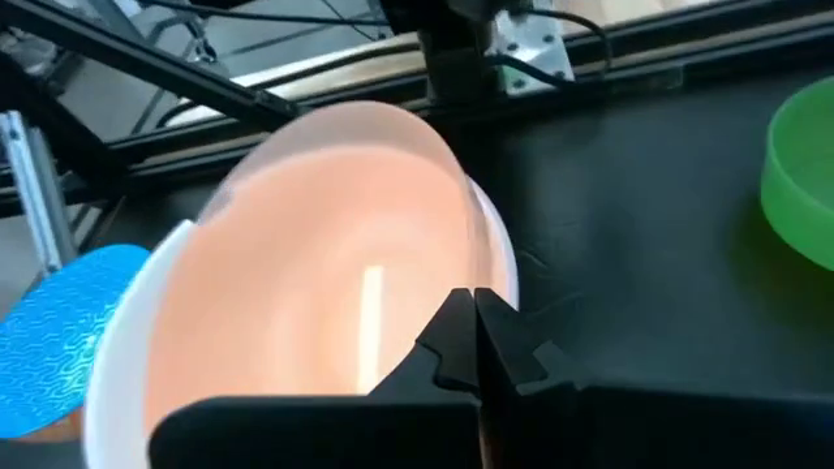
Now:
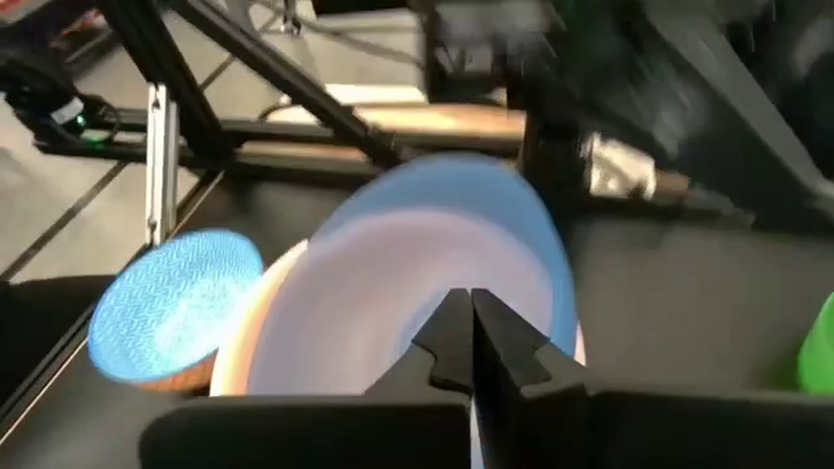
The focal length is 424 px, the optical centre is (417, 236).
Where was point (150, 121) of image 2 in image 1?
[13, 155]
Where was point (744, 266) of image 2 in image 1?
[687, 125]
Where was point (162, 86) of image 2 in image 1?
[14, 113]
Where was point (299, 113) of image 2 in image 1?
[198, 112]
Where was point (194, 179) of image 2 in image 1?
[95, 211]
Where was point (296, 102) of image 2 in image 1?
[164, 86]
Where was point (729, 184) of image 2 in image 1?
moved
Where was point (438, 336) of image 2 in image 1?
on the gripper
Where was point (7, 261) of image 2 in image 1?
out of view
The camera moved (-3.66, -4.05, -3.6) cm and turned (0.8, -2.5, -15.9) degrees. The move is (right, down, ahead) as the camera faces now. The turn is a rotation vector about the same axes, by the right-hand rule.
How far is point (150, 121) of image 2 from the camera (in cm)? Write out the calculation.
In image 1: (13, 155)
Lens distortion: small
Corrected for the turn = (13, 155) rotated by (-0.8, 2.5, 15.9) degrees = (83, 63)
Parallax in x = 83 - 150 = -67 px
Pixels from centre = 83 - 417 = -334 px
Depth = (focal length * move right - pixels from centre * move ahead) / parallax = (424 * (-3.66) - (-334) * (-3.6)) / (-67) = (-1551.84 - 1202.4) / (-67) = -2754.24 / (-67) = 41.1 cm
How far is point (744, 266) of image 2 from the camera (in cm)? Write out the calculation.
In image 1: (687, 125)
Lens distortion: small
Corrected for the turn = (687, 125) rotated by (-0.8, 2.5, 15.9) degrees = (733, 211)
Parallax in y = 211 - 266 = -55 px
Pixels from centre = 211 - 236 = -25 px
Depth = (focal length * move down - pixels from centre * move ahead) / parallax = (424 * (-4.05) - (-25) * (-3.6)) / (-55) = (-1717.2 - 90) / (-55) = -1807.2 / (-55) = 32.9 cm
